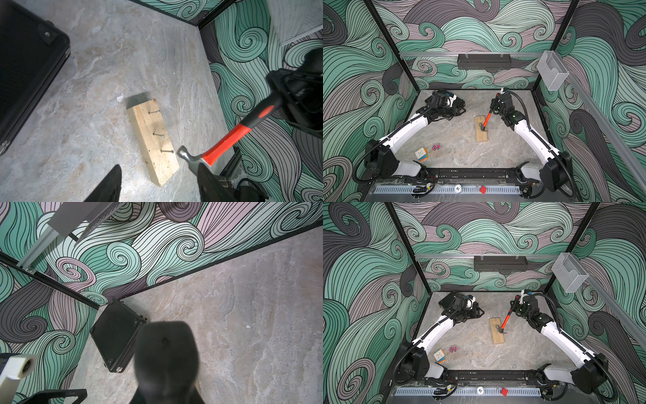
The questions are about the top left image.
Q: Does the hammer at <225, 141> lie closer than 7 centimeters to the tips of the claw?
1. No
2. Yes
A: 1.
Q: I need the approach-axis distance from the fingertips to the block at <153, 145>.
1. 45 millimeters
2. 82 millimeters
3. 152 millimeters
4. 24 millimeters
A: 3.
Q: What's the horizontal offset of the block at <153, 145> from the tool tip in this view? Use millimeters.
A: left by 13 millimeters
